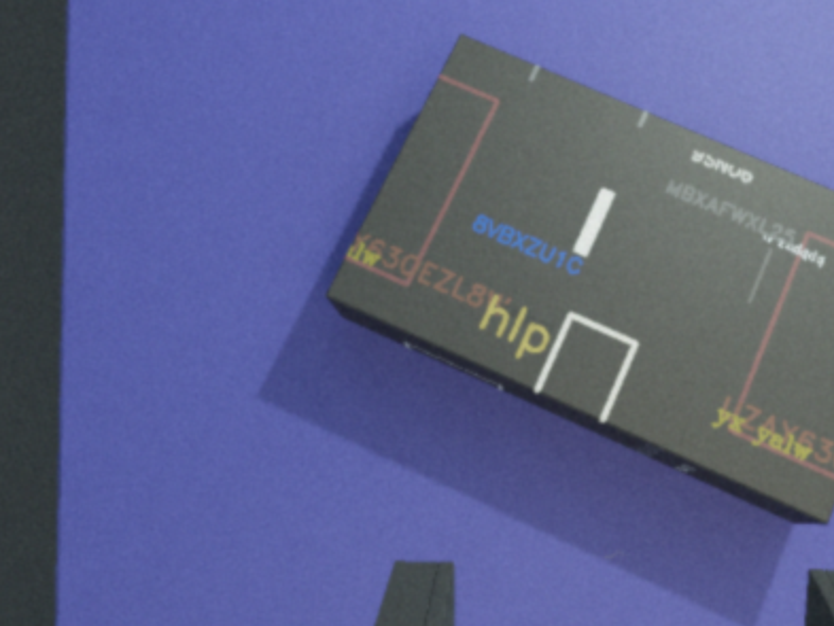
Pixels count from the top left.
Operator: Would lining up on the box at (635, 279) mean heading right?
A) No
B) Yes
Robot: B)
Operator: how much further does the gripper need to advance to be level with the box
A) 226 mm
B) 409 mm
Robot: A)
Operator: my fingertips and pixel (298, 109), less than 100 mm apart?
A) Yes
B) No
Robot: B)
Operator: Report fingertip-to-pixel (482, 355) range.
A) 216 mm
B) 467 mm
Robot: A)
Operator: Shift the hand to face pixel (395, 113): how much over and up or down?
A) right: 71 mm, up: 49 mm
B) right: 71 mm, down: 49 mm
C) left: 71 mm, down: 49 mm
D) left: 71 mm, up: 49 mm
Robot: D)
